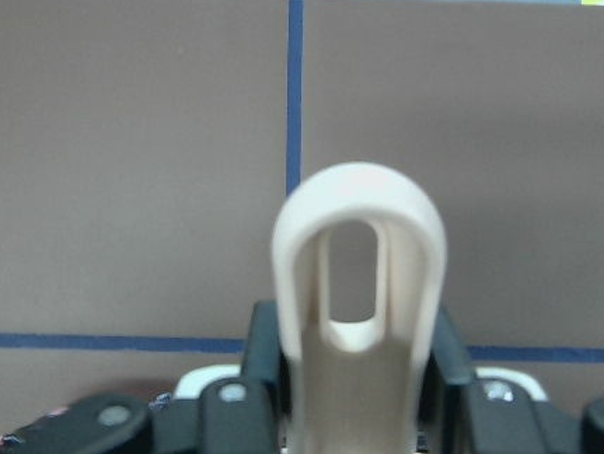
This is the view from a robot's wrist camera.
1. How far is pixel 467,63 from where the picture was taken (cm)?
Around 46.1cm.
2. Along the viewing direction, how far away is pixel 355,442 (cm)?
Close to 15.8cm.
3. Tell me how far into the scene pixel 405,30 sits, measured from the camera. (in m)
Somewhere near 0.464m.
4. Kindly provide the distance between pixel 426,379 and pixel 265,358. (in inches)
~1.3in
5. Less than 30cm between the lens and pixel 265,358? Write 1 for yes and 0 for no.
1
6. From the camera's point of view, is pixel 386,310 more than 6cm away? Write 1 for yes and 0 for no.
1
